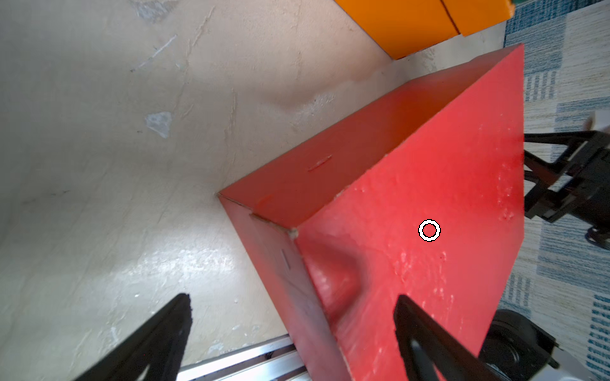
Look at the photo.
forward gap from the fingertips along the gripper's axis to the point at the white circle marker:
2.0 inches
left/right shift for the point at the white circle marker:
3.5 inches to the right
